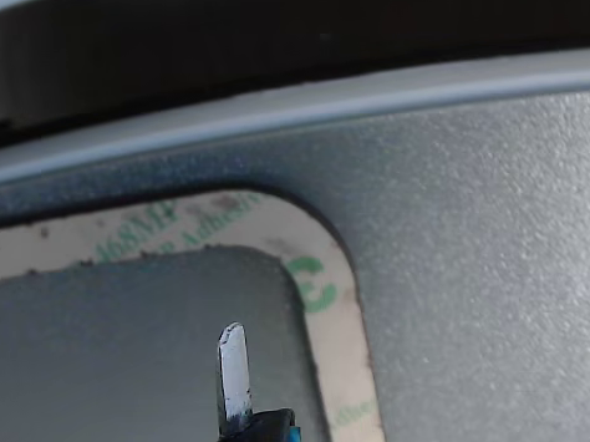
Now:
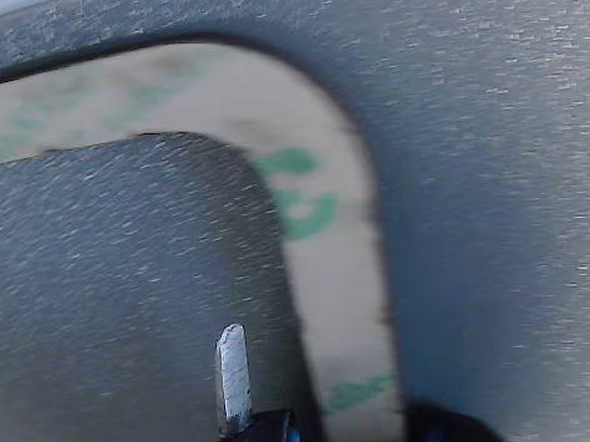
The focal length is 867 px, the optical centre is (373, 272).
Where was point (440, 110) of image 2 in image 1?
[394, 231]
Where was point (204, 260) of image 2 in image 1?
[248, 328]
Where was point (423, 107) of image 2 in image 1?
[384, 230]
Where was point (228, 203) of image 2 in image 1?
[264, 291]
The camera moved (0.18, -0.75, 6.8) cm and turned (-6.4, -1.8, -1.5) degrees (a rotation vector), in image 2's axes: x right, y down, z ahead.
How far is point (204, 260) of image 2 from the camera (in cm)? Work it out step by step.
In image 1: (248, 328)
Lens distortion: small
With the camera's turn undone = (248, 328) rotated by (6.4, 1.8, 1.5) degrees = (276, 228)
Disparity in x = 276 - 204 = 72 px
Pixels from centre = 276 - 373 = -97 px
Depth = (focal length * move right - pixels from centre * move ahead) / disparity = (867 * 0.18 - (-97) * 6.8) / 72 = (156.06 - (-659.6)) / 72 = 815.66 / 72 = 11.3 cm
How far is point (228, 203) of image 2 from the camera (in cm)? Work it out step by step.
In image 1: (264, 291)
Lens distortion: small
With the camera's turn undone = (264, 291) rotated by (6.4, 1.8, 1.5) degrees = (292, 192)
Disparity in x = 292 - 228 = 64 px
Pixels from centre = 292 - 373 = -81 px
Depth = (focal length * move right - pixels from centre * move ahead) / disparity = (867 * 0.18 - (-81) * 6.8) / 64 = (156.06 - (-550.8)) / 64 = 706.86 / 64 = 11.0 cm
